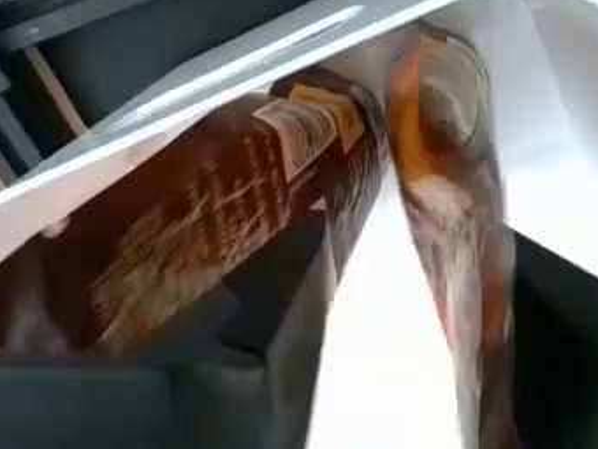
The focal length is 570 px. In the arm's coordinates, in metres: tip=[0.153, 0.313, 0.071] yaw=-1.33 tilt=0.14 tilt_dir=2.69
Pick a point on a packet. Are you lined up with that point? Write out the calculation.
Packet: at (452, 263)
Where the gripper would land: (393, 117)
Offset right in the image ≈ 0.010 m
Offset up in the image ≈ 0.010 m (measured in the arm's xy plane; from this camera angle, the point appears below the landing spot)
Image right, in the arm's axes = (cos(yaw), sin(yaw)) = (cos(-1.33), sin(-1.33)) = (0.238, -0.971)
Image up, in the arm's axes = (-sin(yaw), cos(yaw)) = (0.971, 0.238)
Move = offset right × image right + offset up × image up = 0.010 × (0.238, -0.971) + 0.010 × (0.971, 0.238) = (0.012, -0.007) m
Goal = tip + move = (0.153, 0.313) + (0.012, -0.007) = (0.165, 0.306) m
Length of the move = √(0.012² + (-0.007)²) = 0.014 m
Lined up (within 0.02 m)? 0.014 < 0.02, so yes
